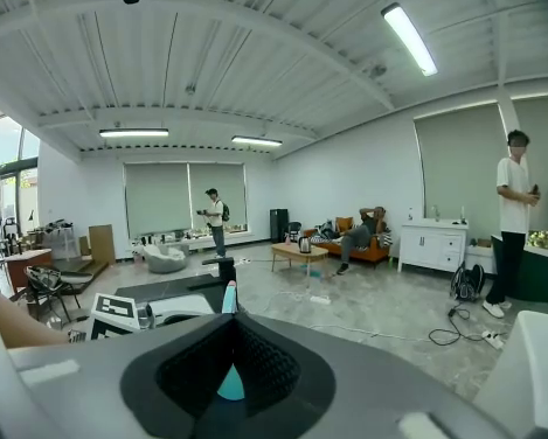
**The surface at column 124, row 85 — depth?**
Along the camera's viewing axis, the surface at column 124, row 85 is 153.1 centimeters out.

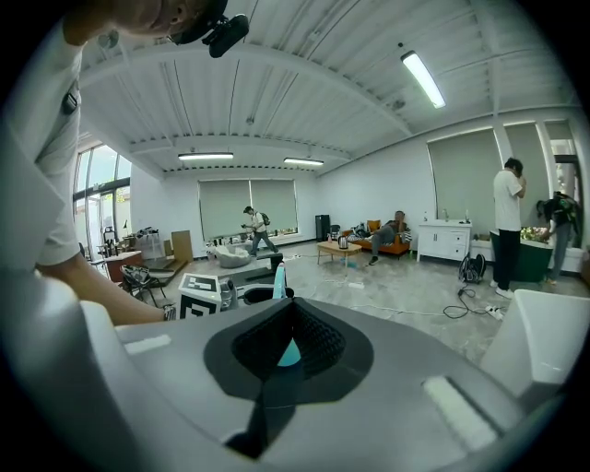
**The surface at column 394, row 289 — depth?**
Along the camera's viewing axis, the surface at column 394, row 289 is 169.0 centimeters out.

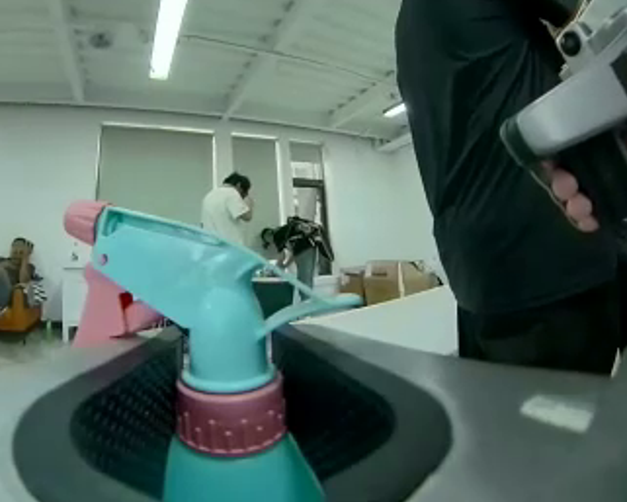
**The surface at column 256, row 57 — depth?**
Along the camera's viewing axis, the surface at column 256, row 57 is 269.6 centimeters out.

